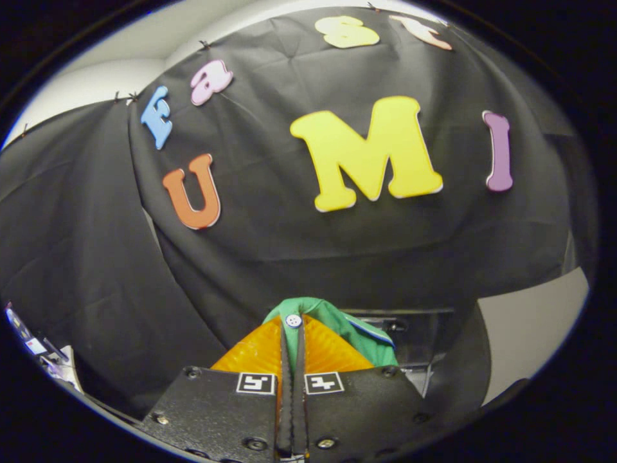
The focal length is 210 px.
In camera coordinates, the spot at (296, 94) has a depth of 472 millimeters.
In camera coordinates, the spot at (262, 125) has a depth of 535 millimeters.
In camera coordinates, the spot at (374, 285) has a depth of 642 millimeters.
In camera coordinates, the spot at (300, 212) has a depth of 603 millimeters.
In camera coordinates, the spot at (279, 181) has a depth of 589 millimeters.
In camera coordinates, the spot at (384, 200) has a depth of 526 millimeters.
